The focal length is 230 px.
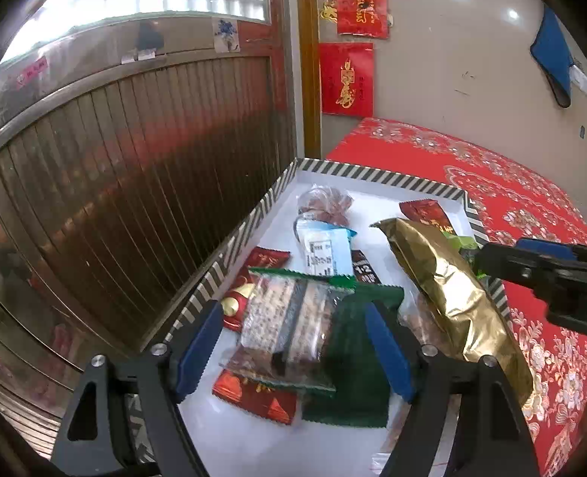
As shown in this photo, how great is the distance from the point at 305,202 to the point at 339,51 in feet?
2.17

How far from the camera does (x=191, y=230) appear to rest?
0.42 metres

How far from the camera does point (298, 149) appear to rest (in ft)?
2.40

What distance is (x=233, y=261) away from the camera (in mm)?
179

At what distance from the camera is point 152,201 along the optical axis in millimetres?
319

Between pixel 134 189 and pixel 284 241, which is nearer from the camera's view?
pixel 284 241

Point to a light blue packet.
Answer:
(326, 252)

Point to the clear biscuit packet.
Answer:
[289,323]

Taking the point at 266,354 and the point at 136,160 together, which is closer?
the point at 266,354

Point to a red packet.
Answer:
(259, 400)

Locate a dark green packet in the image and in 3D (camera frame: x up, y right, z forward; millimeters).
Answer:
(356, 357), at (-69, 37, 119)

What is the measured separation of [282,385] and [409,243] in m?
0.12

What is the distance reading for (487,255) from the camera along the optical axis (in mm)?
124

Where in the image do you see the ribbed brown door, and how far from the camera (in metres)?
(127, 191), 0.271 metres

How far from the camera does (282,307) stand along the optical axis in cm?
11.8

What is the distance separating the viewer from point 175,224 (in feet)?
1.24

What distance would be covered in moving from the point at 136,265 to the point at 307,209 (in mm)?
296

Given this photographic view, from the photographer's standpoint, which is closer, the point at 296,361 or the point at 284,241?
the point at 296,361

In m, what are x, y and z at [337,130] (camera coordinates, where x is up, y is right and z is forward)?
(0.376, 0.153, 0.730)

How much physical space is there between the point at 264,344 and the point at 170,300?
378mm

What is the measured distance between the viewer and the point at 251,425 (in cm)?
10.5

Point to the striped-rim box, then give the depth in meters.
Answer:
(379, 175), 0.257 meters

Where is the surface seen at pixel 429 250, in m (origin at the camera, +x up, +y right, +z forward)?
(-0.008, 0.088, 0.130)
